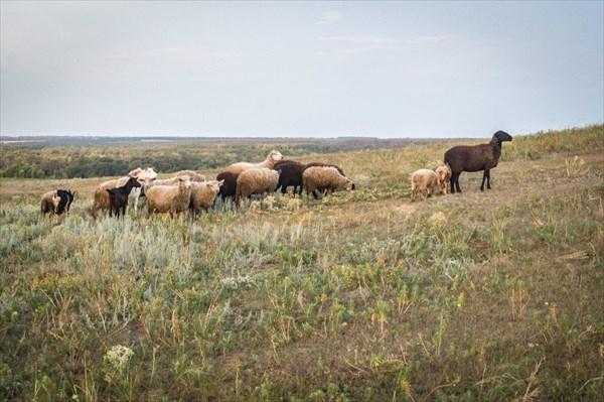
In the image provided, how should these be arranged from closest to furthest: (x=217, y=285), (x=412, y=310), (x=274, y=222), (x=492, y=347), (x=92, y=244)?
1. (x=492, y=347)
2. (x=412, y=310)
3. (x=217, y=285)
4. (x=92, y=244)
5. (x=274, y=222)

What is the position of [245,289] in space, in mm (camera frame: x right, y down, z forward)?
(-932, 1451, 7539)

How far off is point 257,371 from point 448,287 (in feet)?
11.1

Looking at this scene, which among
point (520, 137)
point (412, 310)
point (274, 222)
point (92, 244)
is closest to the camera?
point (412, 310)

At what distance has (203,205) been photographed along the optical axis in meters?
14.1

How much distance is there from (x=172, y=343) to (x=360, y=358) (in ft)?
7.77

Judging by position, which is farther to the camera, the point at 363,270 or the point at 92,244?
the point at 92,244

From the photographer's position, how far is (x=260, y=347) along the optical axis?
5.72 meters

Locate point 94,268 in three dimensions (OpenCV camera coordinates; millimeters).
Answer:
(-3536, 1147, 7828)

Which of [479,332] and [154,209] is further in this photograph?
[154,209]

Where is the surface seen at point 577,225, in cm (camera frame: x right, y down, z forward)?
(545, 48, 912)

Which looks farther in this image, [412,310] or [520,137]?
[520,137]

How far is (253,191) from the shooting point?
1588 centimetres

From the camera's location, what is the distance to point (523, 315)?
19.2 feet

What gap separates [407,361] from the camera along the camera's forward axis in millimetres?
5059

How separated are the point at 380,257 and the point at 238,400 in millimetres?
4498

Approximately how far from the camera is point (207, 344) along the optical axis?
223 inches

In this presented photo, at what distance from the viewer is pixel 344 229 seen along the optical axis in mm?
11117

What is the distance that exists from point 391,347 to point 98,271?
5281mm

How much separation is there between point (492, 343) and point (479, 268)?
2.56 m

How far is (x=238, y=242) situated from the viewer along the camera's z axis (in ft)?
32.6

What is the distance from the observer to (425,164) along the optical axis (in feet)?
73.4

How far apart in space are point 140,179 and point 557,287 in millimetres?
13353
